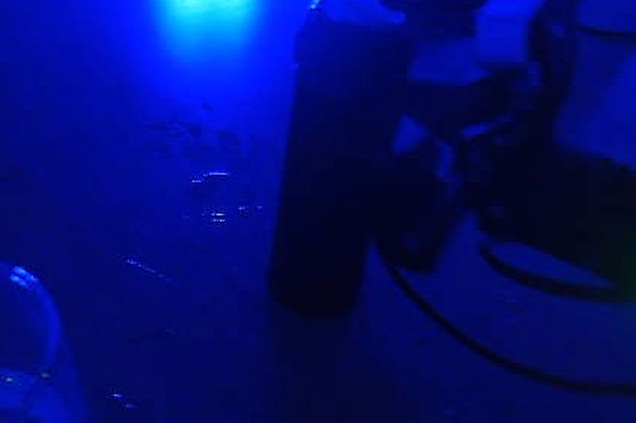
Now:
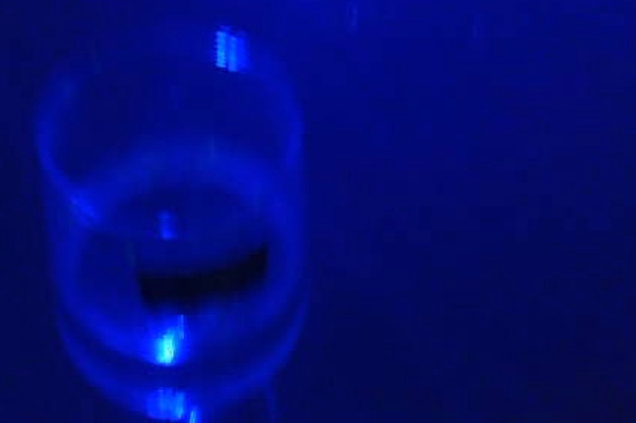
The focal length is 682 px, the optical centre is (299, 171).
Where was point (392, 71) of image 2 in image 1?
[259, 271]
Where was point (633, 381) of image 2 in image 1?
out of view
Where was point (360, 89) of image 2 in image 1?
[227, 292]
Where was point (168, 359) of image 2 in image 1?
out of view
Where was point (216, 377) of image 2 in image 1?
out of view
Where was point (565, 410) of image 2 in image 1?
out of view
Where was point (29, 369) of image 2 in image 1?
out of view
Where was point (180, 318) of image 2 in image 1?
out of view
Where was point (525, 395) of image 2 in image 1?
out of view
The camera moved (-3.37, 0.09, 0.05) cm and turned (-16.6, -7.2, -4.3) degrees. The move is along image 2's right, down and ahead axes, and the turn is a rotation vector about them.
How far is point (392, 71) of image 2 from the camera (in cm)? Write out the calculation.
Same point in image 1: (259, 271)
Lens distortion: small
With the camera's turn undone = (259, 271) rotated by (16.6, 7.2, 4.3) degrees = (345, 72)
Shift in x = 345 − 392 = -47 px
Pixels from centre = 345 − 299 = 46 px
Depth = (focal length × move right − pixels from centre × move ahead) / shift = (682 × (-3.37) − 46 × 0.05) / (-47) = (-2298.34 − 2.3) / (-47) = -2300.64 / (-47) = 48.9 cm
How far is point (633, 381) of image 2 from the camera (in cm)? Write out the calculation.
Same point in image 1: out of view, so can't triangulate
Estimated depth ≈ 36.1 cm
